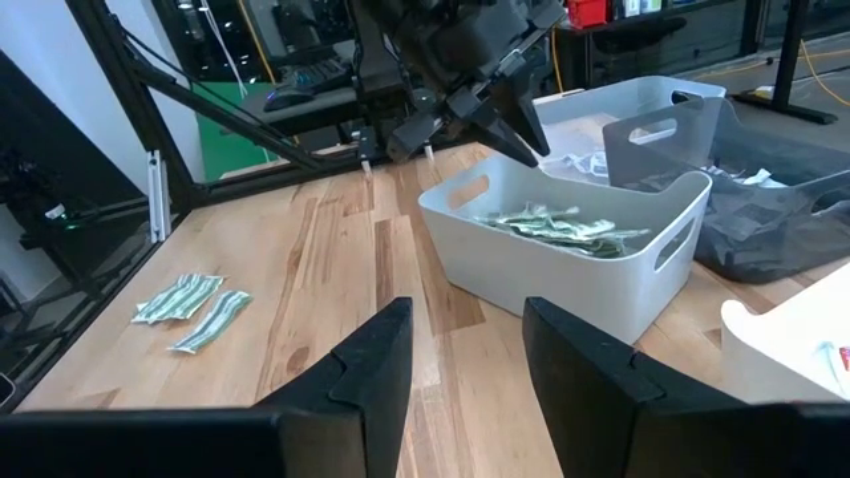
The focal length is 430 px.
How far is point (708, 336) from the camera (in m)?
0.29
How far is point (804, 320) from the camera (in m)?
0.24
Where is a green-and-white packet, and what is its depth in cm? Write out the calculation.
Position in the image: (234, 299)
Edge pixels: (185, 351), (241, 293)
Apparent span = √((241 − 185)² + (351 − 293)²) = 81 px
True span ≈ 7.9 cm
Depth = focal length × true span ÷ apparent span = 430 × 7.9 ÷ 81 = 41.9 cm
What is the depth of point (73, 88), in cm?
220.9
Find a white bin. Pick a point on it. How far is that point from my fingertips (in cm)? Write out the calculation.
Where the fingertips would meet: at (474, 313), depth ≈ 10.9 cm
White bin: at (509, 267), depth ≈ 31.2 cm
Forward = object depth − fingertip depth = 31.2 − 10.9 = 20.3 cm
Right of the fingertips ≈ 4.5 cm
Down from the fingertips ≈ 0.1 cm
Total distance = √(forward² + right² + down²) = √(20.3² + 4.5² + 0.1²) = 20.8 cm
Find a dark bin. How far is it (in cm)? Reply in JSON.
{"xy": [774, 233], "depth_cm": 31.4}
